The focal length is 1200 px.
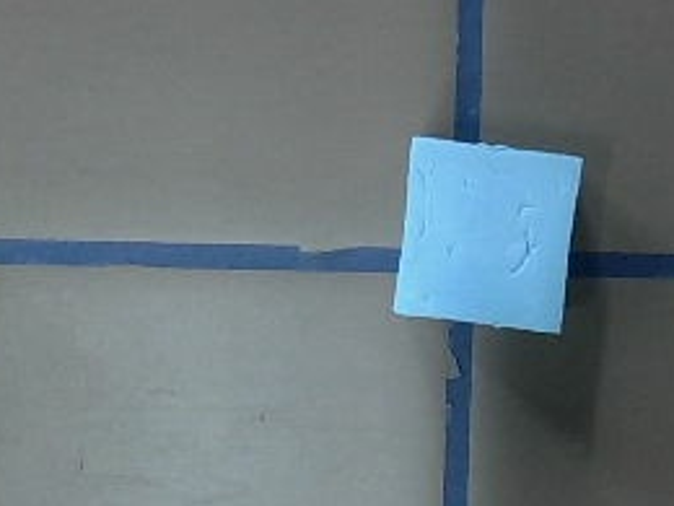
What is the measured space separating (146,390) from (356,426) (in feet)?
0.28

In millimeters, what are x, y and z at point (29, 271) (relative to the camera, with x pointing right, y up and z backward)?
(-120, -8, -483)

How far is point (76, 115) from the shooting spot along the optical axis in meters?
0.48

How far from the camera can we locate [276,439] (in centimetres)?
48.0

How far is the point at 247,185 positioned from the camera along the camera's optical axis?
1.554 ft

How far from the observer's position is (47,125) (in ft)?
1.57

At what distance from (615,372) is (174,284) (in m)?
0.18

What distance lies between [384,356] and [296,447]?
5.1 cm

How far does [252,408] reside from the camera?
47.9 cm

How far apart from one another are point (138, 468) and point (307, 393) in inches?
2.95

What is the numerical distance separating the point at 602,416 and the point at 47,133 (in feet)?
0.80

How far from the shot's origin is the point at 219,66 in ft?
1.55

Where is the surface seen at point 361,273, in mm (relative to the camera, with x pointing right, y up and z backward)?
(10, -8, -472)

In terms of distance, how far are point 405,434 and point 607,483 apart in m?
0.08

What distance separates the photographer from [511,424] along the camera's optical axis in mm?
471

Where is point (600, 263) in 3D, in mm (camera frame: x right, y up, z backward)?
(102, -4, -464)

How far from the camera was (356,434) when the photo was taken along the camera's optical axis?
477 mm

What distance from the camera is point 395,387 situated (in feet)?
1.56
